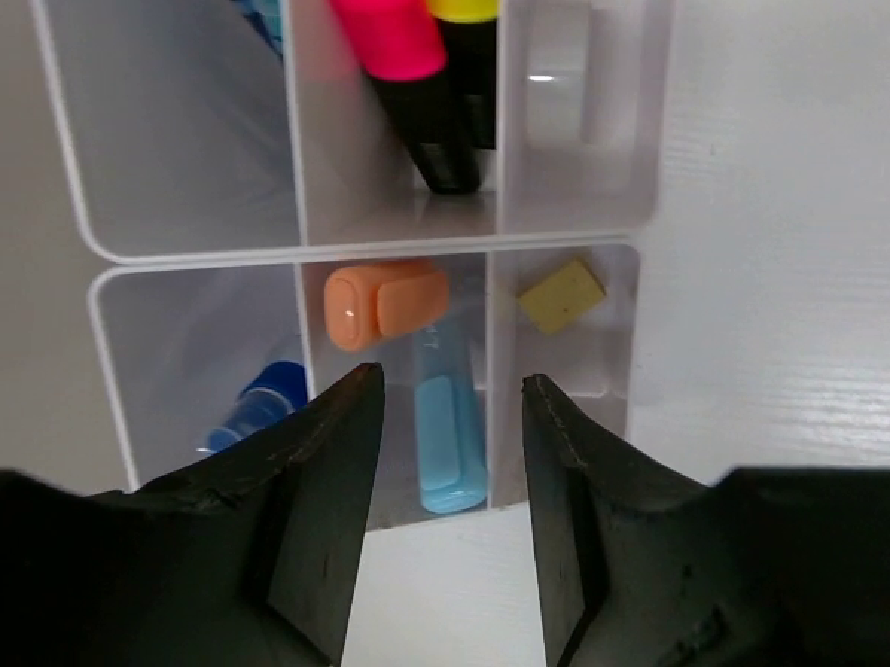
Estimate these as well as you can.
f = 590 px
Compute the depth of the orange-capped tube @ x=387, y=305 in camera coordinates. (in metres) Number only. 0.17
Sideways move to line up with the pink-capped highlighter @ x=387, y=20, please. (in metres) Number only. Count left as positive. 0.02
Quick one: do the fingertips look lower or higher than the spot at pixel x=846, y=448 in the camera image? Higher.
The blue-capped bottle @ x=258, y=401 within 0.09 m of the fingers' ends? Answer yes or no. Yes.
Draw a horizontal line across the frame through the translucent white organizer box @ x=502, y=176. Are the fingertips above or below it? Below.
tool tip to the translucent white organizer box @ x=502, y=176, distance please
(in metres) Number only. 0.06
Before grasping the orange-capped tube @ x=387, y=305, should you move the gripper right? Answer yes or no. No.
